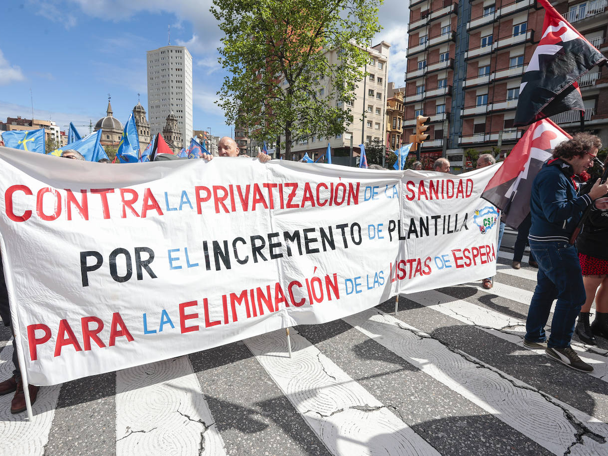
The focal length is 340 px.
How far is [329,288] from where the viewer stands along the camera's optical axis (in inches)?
140

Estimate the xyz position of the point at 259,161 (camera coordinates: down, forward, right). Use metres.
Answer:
(-0.63, 3.27, -0.43)

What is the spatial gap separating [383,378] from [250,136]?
19.3 metres

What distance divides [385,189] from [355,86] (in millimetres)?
16268

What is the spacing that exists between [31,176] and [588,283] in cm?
513

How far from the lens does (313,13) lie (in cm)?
1724

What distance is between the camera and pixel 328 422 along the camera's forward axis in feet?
7.61

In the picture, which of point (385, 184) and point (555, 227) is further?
point (385, 184)

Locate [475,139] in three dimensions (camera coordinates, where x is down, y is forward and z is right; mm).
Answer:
(-10131, 39711, 19542)

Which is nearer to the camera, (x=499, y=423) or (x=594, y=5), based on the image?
(x=499, y=423)

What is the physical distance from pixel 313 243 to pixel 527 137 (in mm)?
2898

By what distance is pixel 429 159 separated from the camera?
43228 mm

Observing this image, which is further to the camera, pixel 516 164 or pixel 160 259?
pixel 516 164

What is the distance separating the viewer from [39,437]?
2.14 metres

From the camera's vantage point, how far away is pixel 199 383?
276 cm

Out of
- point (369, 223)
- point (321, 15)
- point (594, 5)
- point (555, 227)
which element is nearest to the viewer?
point (555, 227)

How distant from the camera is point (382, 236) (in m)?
4.07

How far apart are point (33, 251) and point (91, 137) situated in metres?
5.99

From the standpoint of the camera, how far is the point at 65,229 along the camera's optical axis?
2.42 metres

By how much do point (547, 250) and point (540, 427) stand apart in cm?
150

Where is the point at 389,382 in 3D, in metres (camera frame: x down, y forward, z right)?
(1.24, 2.79, 0.68)

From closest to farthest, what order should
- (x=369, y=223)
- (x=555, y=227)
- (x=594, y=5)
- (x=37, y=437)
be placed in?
(x=37, y=437) < (x=555, y=227) < (x=369, y=223) < (x=594, y=5)

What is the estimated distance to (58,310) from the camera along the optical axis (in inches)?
93.4
